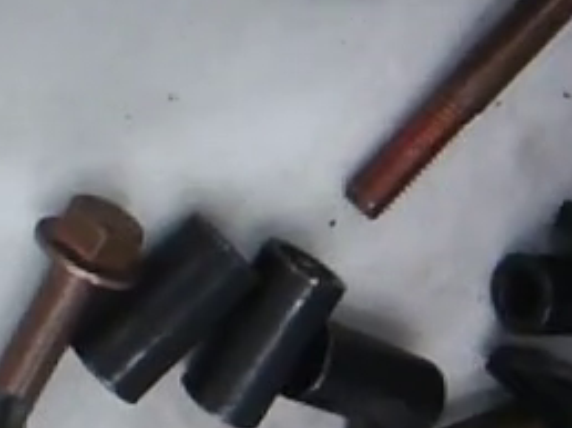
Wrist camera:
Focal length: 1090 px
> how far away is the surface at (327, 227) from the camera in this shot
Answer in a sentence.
From the lens, the surface at (327, 227) is about 222mm away.
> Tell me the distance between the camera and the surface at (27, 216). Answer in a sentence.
The range from the camera to the surface at (27, 216) is 192mm.
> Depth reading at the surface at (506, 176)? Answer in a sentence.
The distance between the lens and the surface at (506, 176) is 237mm.
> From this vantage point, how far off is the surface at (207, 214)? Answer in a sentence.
From where the picture was taken, the surface at (207, 214) is about 208mm away.
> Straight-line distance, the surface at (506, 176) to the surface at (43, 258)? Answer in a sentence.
Taking depth into account, the surface at (506, 176) and the surface at (43, 258) are 100mm apart.
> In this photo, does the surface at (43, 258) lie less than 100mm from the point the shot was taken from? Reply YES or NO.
NO
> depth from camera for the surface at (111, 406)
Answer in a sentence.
In camera coordinates, the surface at (111, 406) has a depth of 217mm.
